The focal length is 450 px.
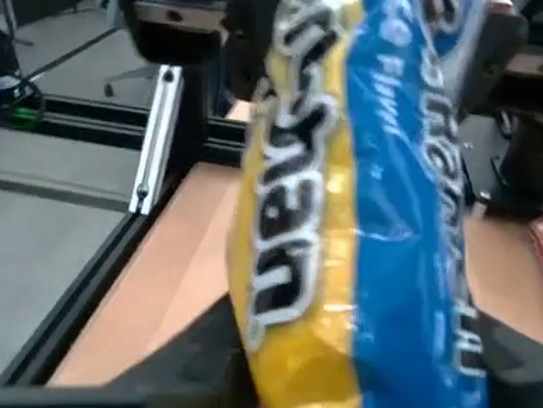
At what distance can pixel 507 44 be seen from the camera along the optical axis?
14.5cm

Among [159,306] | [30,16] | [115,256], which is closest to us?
[159,306]

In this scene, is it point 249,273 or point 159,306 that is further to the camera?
point 159,306

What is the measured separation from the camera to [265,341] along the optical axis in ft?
0.209

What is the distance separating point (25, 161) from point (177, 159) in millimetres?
1699

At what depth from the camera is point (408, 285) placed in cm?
5.9

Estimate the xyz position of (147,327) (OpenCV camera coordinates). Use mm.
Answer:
(-84, 84, 308)

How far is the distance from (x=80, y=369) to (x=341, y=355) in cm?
26.7

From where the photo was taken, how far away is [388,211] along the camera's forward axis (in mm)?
62

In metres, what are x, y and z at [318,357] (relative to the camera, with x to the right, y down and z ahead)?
(0.006, 0.020, 0.059)

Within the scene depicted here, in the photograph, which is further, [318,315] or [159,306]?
[159,306]

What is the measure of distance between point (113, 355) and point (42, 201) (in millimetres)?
1573

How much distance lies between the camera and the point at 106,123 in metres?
0.509

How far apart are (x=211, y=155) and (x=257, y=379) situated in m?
0.436

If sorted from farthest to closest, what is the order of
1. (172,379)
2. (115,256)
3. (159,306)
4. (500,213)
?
(500,213)
(115,256)
(159,306)
(172,379)

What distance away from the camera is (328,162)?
0.218 feet

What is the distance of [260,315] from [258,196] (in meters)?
0.018

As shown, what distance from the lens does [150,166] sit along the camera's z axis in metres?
0.417

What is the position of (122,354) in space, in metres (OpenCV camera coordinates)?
(-0.096, 0.096, 0.289)

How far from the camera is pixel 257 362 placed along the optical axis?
0.064 metres

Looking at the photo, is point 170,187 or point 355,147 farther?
point 170,187

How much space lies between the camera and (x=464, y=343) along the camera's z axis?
0.196ft
